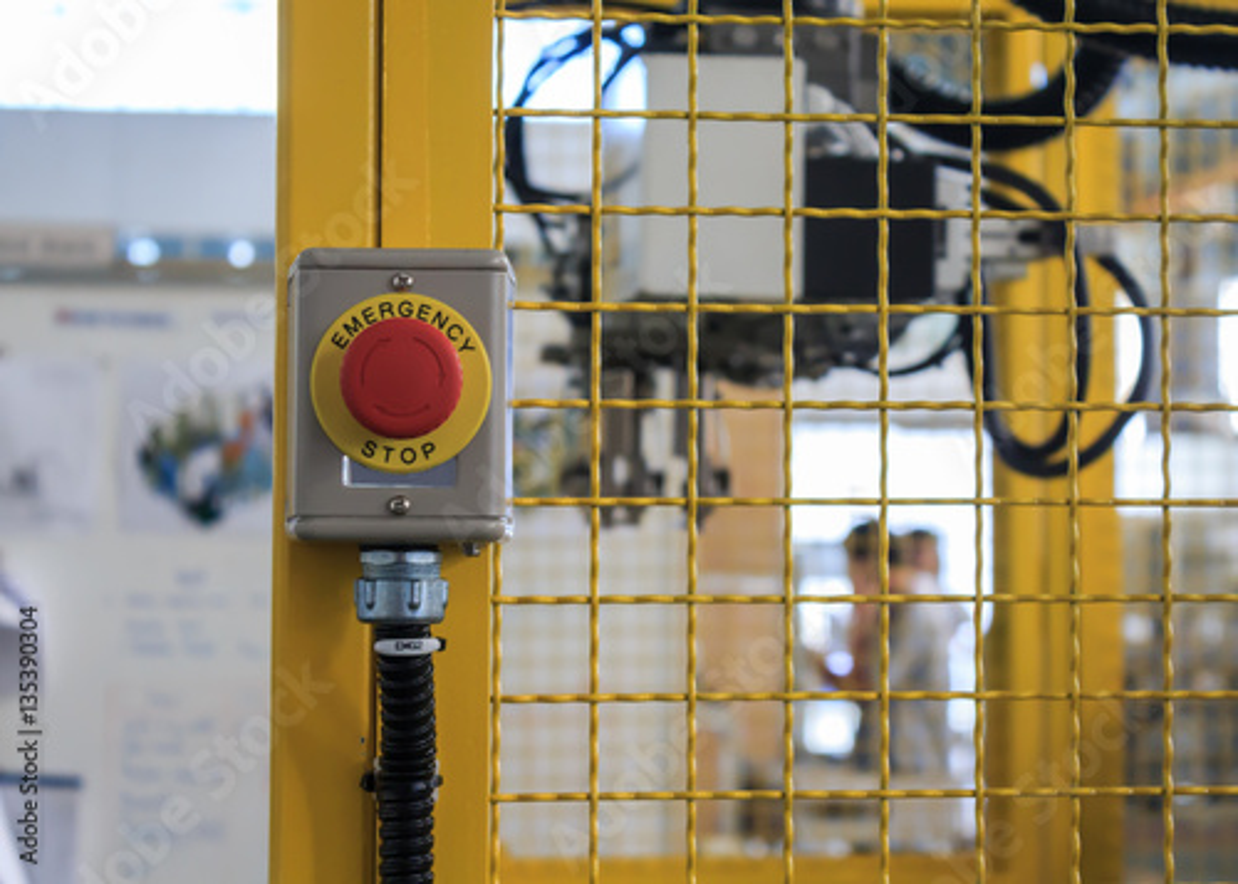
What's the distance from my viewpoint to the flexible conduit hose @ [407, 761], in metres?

0.683 m from the camera.

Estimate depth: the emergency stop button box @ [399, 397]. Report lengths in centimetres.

I'd say 68.7 cm.

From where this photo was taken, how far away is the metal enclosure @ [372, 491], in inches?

Roughly 27.4 in.

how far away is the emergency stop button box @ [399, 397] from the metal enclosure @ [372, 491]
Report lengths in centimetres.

Approximately 3.9 cm.

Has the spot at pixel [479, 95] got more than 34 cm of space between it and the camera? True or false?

True.

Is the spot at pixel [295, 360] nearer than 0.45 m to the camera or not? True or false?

False.

